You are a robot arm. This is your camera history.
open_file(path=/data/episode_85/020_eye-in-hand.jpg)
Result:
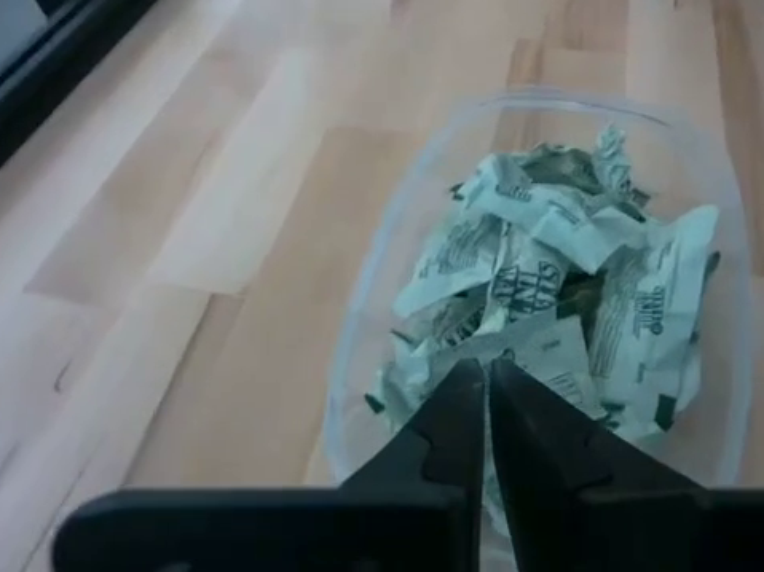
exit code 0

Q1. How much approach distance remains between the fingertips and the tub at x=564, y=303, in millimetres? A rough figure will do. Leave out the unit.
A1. 28

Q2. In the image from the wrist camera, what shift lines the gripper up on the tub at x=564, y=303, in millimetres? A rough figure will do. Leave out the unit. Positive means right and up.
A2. +22, +7

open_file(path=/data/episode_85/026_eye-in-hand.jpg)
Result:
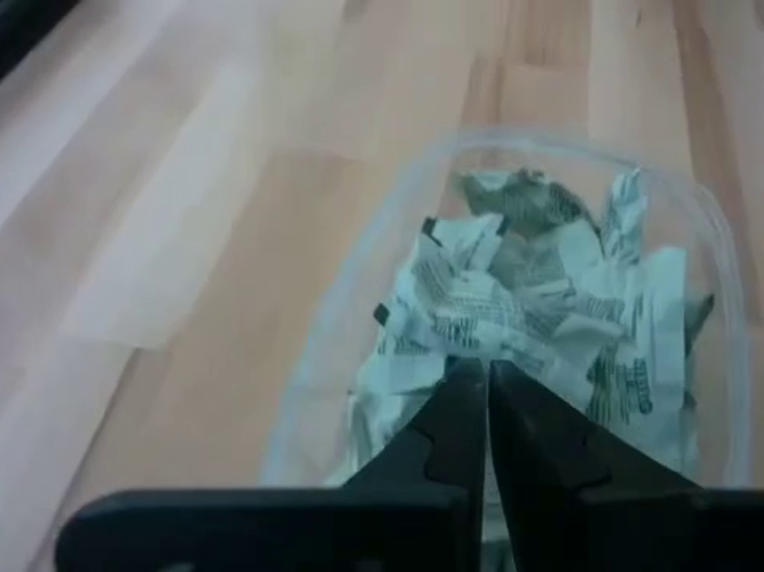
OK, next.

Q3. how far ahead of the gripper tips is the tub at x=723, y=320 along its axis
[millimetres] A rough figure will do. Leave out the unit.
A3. 66

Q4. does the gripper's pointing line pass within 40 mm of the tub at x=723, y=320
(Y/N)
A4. N

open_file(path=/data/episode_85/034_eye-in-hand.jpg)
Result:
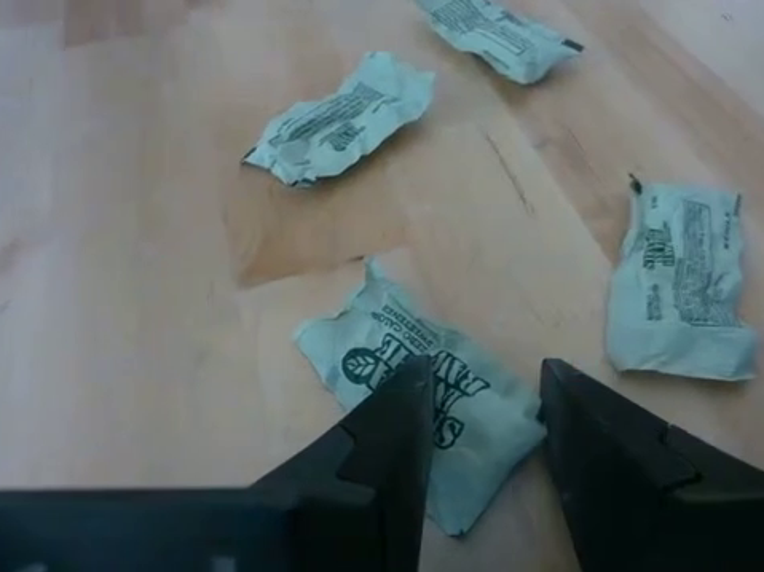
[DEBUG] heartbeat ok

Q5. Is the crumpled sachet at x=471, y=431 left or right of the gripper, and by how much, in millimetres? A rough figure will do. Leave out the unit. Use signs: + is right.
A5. -4

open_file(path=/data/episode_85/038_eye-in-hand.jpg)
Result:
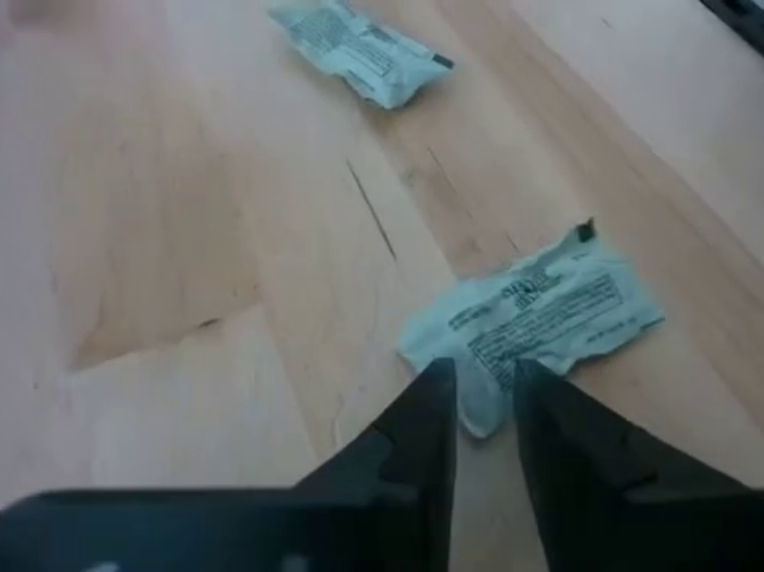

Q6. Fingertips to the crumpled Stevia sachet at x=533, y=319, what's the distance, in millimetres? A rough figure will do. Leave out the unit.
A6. 20

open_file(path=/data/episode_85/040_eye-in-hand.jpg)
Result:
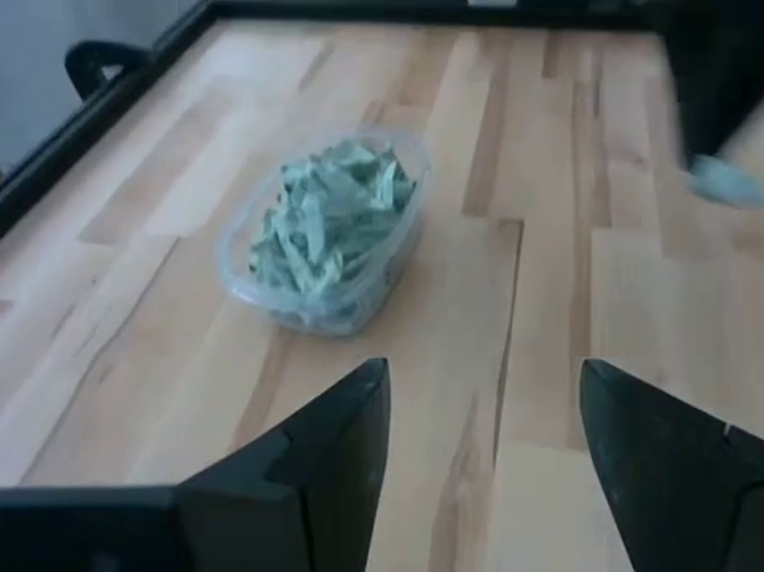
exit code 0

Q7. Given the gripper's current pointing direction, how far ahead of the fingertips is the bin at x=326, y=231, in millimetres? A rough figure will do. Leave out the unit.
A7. 180

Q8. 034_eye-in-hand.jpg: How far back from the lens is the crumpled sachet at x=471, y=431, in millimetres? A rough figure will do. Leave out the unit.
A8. 104

